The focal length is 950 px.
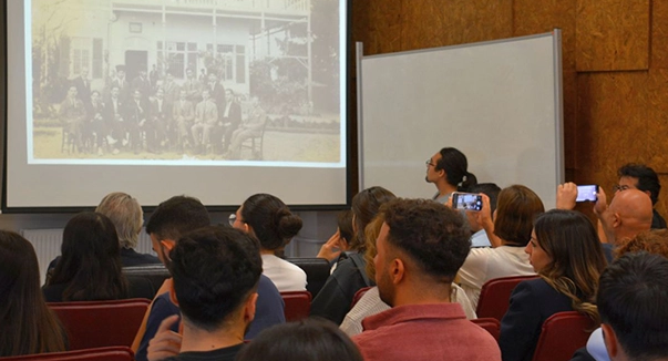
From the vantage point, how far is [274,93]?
7234mm

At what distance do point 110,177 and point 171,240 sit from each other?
156 inches

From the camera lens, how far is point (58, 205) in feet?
22.5

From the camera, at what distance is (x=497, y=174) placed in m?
6.44

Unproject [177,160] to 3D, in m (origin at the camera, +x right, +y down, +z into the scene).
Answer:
(-1.17, -0.15, 7.09)

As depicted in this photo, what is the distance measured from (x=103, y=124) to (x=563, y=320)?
482 centimetres

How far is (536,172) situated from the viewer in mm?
6202

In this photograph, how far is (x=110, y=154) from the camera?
275 inches

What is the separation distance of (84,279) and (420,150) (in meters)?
4.05

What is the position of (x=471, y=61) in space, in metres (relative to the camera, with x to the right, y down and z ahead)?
(0.94, -0.82, 6.62)

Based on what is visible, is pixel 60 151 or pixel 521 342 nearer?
pixel 521 342

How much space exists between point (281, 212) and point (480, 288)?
88 cm

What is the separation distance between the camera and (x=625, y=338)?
1.63 metres

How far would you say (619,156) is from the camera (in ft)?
20.1

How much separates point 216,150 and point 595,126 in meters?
2.72

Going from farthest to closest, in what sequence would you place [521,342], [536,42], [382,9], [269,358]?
[382,9] → [536,42] → [521,342] → [269,358]

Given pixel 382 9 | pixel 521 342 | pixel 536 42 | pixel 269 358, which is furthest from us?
pixel 382 9

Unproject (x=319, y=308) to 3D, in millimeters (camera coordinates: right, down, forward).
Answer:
(-52, 459, 3418)

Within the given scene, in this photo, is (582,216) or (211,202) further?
(211,202)

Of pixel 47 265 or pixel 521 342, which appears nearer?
pixel 521 342

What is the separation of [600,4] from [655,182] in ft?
5.07

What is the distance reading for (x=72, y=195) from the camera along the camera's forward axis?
271 inches

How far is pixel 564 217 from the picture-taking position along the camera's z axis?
3084mm
